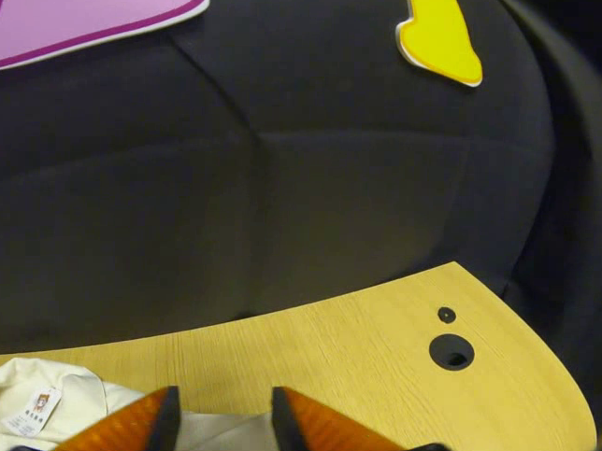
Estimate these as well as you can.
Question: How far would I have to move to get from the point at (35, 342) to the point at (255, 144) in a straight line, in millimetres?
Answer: 334 mm

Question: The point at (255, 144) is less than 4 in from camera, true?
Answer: no

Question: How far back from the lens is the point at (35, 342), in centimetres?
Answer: 21.2 cm

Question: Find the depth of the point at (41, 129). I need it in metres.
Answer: 0.130 m

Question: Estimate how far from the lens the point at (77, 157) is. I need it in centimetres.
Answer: 15.4 cm

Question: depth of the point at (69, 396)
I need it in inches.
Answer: 6.6 in

